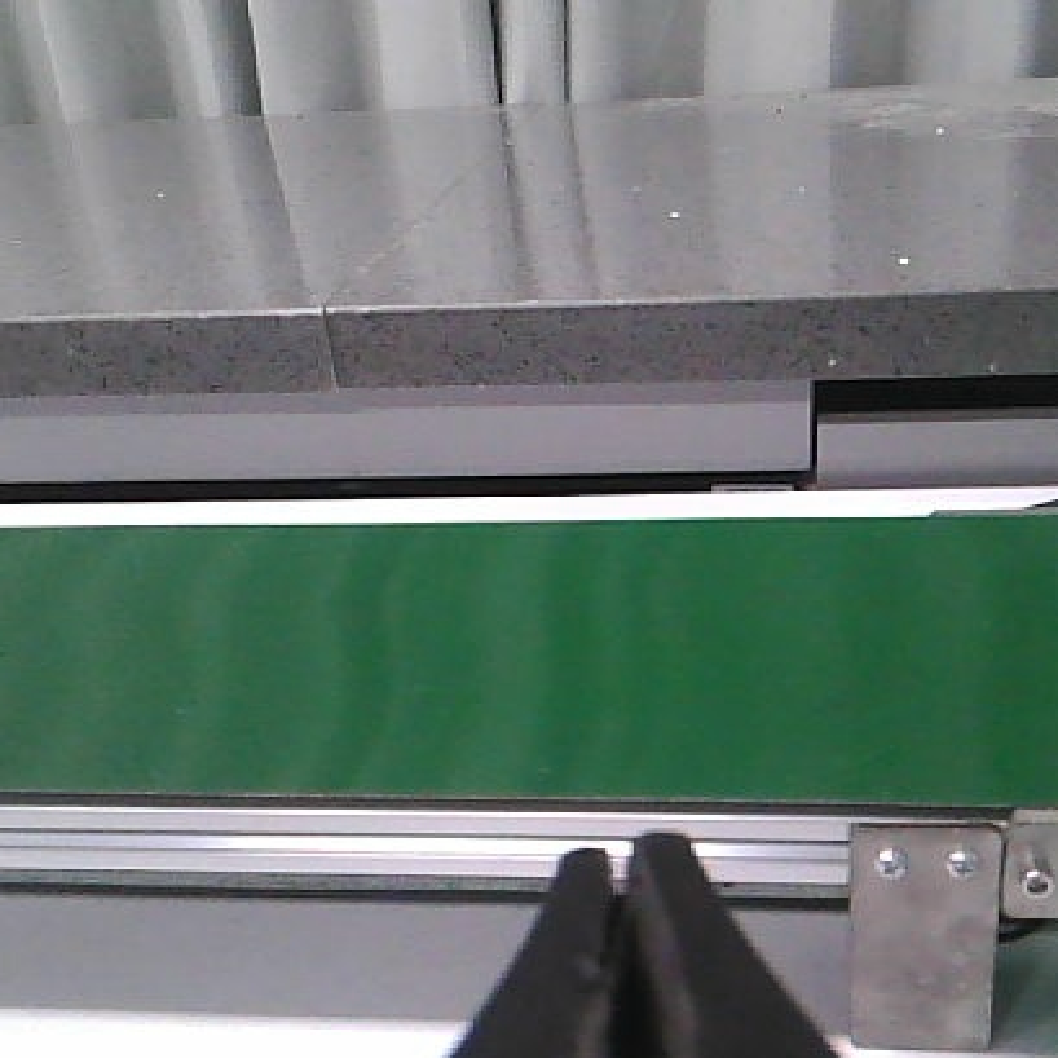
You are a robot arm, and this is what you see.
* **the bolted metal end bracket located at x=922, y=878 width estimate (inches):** 1.3
